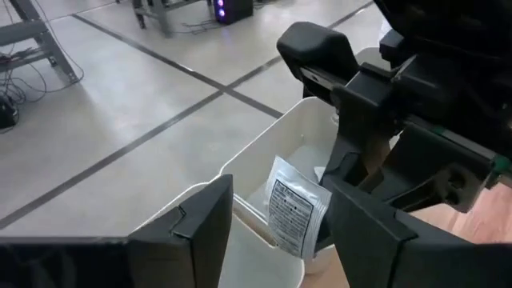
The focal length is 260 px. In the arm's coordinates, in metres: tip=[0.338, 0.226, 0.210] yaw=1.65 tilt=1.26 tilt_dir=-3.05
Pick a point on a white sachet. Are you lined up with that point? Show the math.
White sachet: pixel (292, 210)
Going straight down, the gripper lands at: (281, 192)
Error right in the picture ≈ 0.005 m
Error up in the picture ≈ -0.005 m
Picture right, in the arm's axes = (cos(yaw), sin(yaw)) = (cos(1.65), sin(1.65)) = (-0.079, 0.997)
Picture up, in the arm's axes = (-sin(yaw), cos(yaw)) = (-0.997, -0.079)
Move = error right · picture right + error up · picture up = 0.005 · (-0.079, 0.997) + (-0.005) · (-0.997, -0.079) = (0.005, 0.005) m
Goal = tip + move = (0.338, 0.226) + (0.005, 0.005) = (0.343, 0.231) m
Distance to move = √(0.005² + 0.005²) = 0.007 m
Lined up (within 0.02 m)? 0.007 < 0.02, so yes
